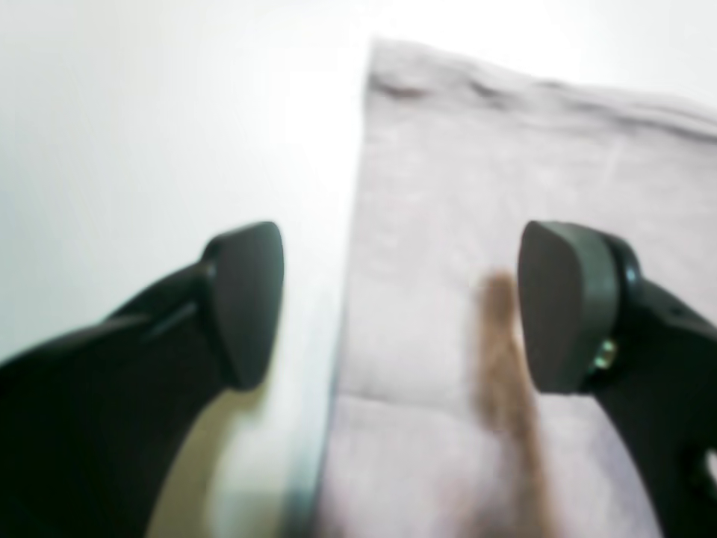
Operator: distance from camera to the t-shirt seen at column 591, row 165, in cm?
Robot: About 13.8cm
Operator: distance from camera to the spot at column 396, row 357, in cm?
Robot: About 13.7cm
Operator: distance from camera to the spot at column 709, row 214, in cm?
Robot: About 13.2cm
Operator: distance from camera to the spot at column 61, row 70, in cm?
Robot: About 15.9cm
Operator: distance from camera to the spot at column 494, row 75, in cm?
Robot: About 14.4cm
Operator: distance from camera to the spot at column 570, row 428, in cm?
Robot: About 12.7cm
